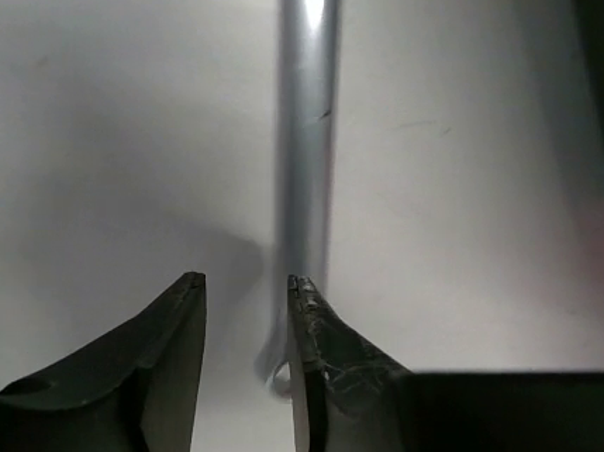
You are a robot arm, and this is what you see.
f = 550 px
If you measured straight from point 266,241 to point 158,195 with a ruler, what would you get in inches?

1.4 in

How far does point 314,128 lie from the point of view of this shot in inches?

6.1 in

What depth would a depth sensor at the camera report for point 566,333 in inches?

8.4 in

From the viewpoint of this shot, is point 158,195 under 3 in away? Return a boolean.

false

What's the as-the-crow-flies distance from point 407,189 to point 314,128 in inches?

1.4 in

what is distance between point 338,157 and point 278,169
(Unit: inches)

0.7 in

